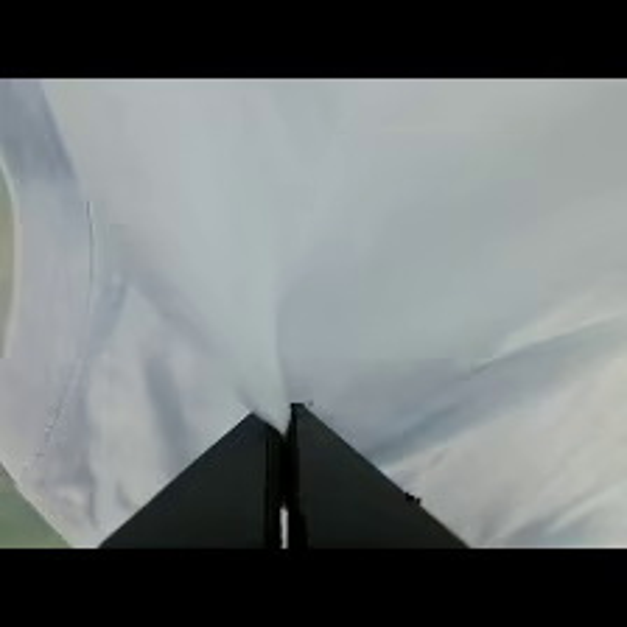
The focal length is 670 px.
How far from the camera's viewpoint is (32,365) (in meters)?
0.236

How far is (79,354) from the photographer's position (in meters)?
0.239

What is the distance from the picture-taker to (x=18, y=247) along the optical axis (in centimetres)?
21.7

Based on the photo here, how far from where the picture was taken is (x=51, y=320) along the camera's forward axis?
0.759ft

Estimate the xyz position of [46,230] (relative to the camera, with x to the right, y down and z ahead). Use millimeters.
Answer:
(-80, -30, 218)

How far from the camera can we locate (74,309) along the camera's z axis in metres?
0.232

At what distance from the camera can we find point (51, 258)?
0.222 meters

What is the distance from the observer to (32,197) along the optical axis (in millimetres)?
211

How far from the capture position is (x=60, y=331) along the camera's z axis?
0.234 metres

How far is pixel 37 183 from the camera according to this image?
0.209m
